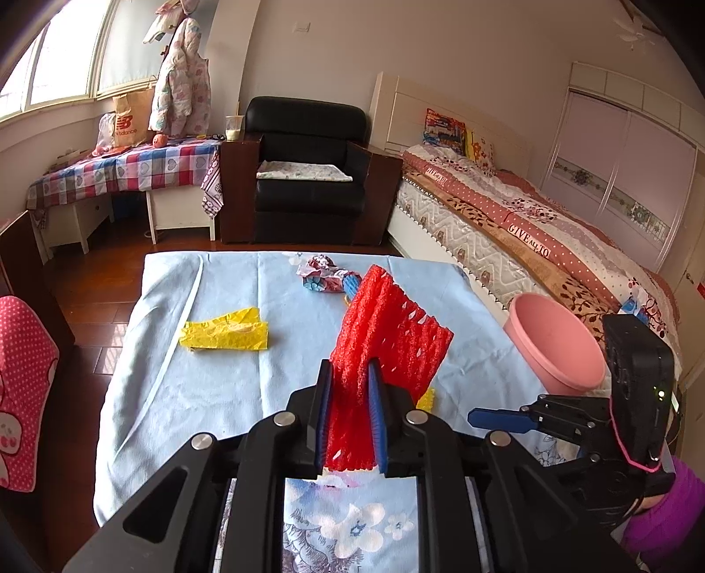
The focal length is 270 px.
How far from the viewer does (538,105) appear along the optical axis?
1747 millimetres

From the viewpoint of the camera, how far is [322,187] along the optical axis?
123.9 cm

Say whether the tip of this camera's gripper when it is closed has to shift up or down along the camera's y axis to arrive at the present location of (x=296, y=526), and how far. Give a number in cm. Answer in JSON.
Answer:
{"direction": "down", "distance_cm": 13.4}

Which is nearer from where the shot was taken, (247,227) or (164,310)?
(164,310)

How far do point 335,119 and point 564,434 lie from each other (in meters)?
1.88

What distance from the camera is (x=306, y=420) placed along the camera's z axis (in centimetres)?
8.0

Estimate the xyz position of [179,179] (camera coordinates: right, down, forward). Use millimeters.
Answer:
(-817, -571, 1017)

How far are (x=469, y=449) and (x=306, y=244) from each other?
1.42m

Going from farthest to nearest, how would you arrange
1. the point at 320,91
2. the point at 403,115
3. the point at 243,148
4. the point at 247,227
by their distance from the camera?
the point at 403,115 > the point at 320,91 > the point at 247,227 > the point at 243,148

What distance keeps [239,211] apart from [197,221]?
258 millimetres

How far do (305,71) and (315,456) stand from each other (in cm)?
205.6

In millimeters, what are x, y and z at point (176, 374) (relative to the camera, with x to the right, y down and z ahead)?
(-175, 75, 225)

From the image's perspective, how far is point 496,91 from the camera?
162.6 centimetres

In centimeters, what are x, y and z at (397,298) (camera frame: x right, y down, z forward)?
(2.2, -0.1, 12.7)

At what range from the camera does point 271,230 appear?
4.287ft

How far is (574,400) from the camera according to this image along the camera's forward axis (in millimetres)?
158

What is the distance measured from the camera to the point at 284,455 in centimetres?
6.6

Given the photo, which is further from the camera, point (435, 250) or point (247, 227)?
point (247, 227)

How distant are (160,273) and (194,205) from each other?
1.08 m

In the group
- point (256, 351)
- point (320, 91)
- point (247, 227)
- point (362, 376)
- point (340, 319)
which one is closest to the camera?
point (362, 376)

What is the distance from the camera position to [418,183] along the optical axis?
1.22 m

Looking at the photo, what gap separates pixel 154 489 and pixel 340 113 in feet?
6.35

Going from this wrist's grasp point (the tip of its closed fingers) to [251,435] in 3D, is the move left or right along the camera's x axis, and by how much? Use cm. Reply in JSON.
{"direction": "left", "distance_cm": 2.9}

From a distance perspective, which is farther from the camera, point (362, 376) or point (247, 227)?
point (247, 227)

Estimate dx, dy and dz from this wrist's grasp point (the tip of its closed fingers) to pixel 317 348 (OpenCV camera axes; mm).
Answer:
(-37, 20, 166)

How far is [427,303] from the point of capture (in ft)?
1.32

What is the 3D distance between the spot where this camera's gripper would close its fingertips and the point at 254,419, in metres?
0.14
